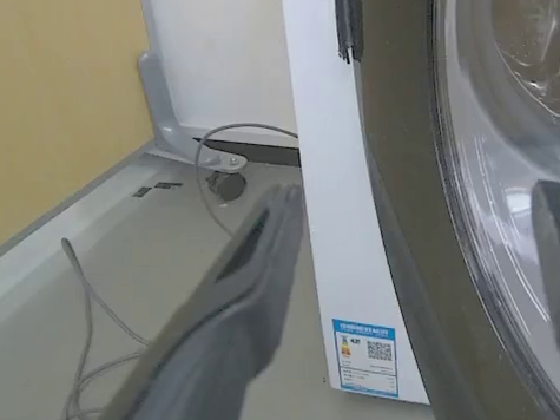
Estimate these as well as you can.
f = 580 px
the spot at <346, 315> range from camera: 24 inches
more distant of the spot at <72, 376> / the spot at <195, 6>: the spot at <195, 6>
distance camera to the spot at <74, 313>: 37 inches
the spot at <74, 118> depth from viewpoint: 41 inches
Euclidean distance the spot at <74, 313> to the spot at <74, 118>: 12 inches
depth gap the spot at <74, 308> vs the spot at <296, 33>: 19 inches
